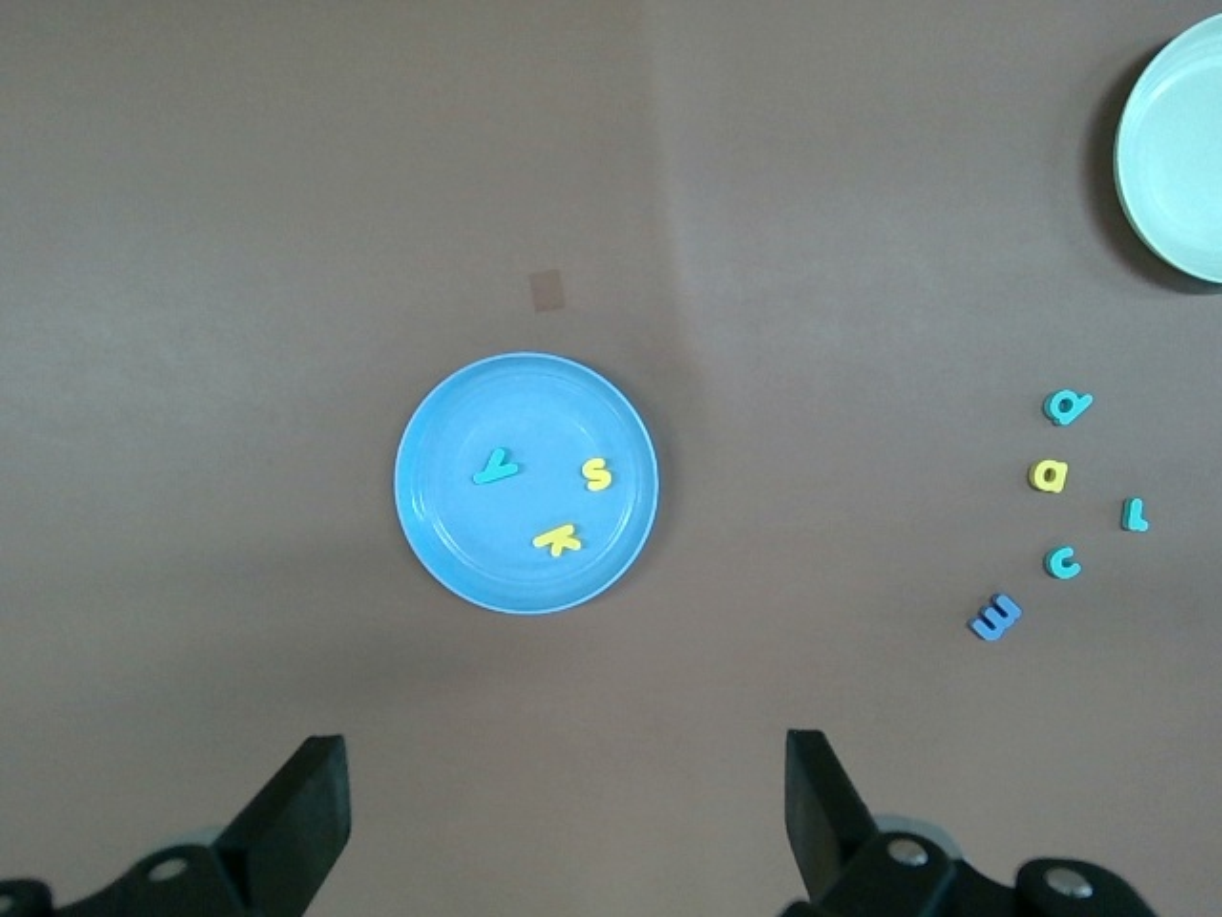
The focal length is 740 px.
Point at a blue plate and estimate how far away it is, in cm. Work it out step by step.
Pixel: (527, 463)
Opposite edges: (396, 484), (657, 484)
Apparent span = 657 − 396 = 261 px
True span ≈ 19.7 cm
Distance = focal length × true span / apparent span = 740 × 19.7 / 261 = 55.9 cm
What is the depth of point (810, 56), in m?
0.551
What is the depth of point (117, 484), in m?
0.574
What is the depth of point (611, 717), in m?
0.597
